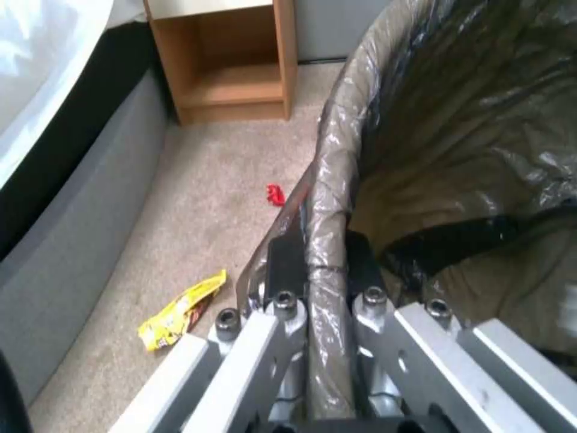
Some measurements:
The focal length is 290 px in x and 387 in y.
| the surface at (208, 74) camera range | 1.090 m |
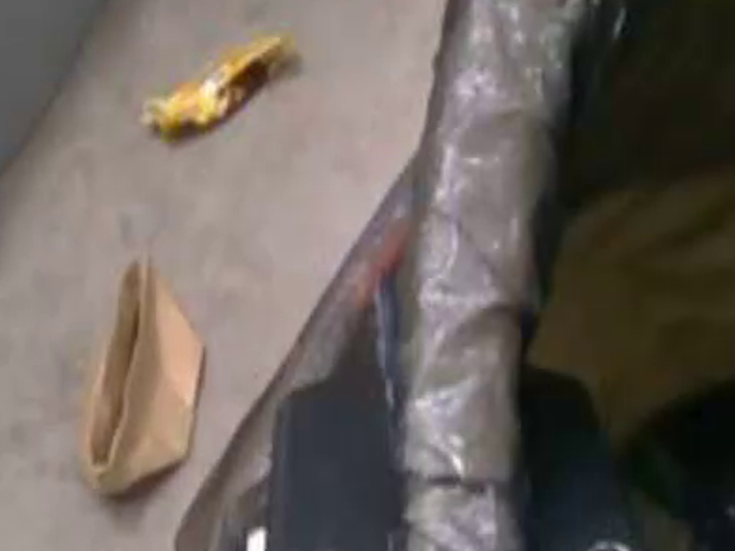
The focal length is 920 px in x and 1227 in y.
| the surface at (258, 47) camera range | 1.102 m |
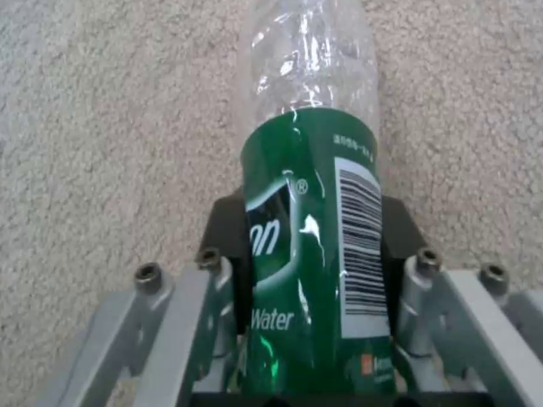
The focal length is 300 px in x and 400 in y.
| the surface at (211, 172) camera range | 0.162 m |
